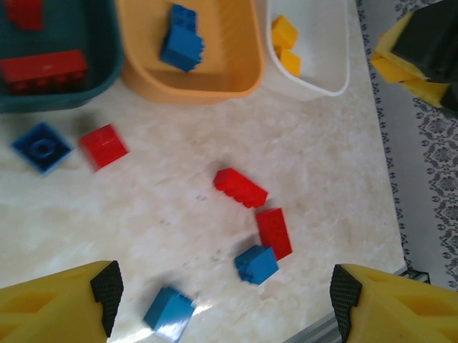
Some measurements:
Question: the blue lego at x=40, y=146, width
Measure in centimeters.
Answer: ~3.3 centimeters

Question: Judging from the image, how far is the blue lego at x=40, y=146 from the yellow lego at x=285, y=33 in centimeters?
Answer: ~35.0 centimeters

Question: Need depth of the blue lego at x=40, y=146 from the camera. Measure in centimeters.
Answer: ~22.7 centimeters

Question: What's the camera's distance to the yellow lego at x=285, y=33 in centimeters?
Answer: ~40.8 centimeters

